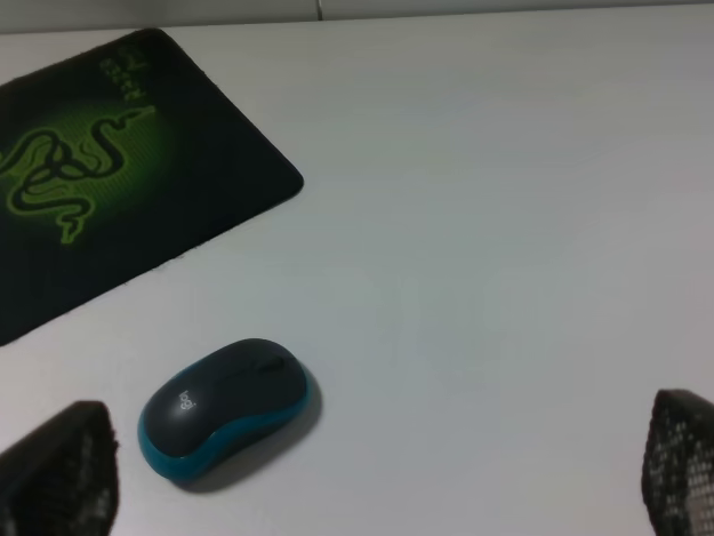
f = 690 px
<question>Distance from point (374, 42) to point (289, 500)? Give it in cm.</question>
<answer>42.1cm</answer>
<question>Distance from point (277, 81) to point (81, 334)? Give it in cm.</question>
<answer>27.8cm</answer>
<question>Distance from point (254, 97) to point (644, 366)? Give it in cm.</question>
<answer>37.6cm</answer>
